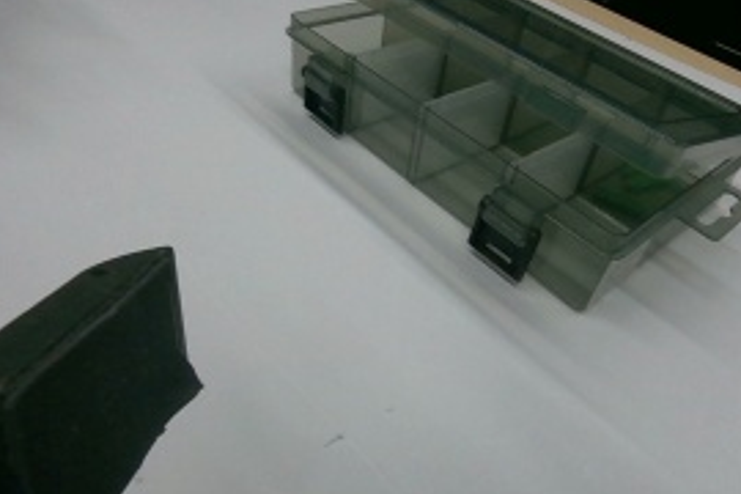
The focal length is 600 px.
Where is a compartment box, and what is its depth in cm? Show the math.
Pixel: (569, 146)
Opposite edges: (292, 26), (714, 238)
Span in the image = √((714 − 292)² + (238 − 26)²) = 472 px
Real span ≈ 20.9 cm
Distance = focal length × real span / span in the image = 600 × 20.9 / 472 = 26.6 cm
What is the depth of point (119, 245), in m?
0.217
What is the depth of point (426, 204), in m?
0.264
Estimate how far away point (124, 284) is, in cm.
7.6
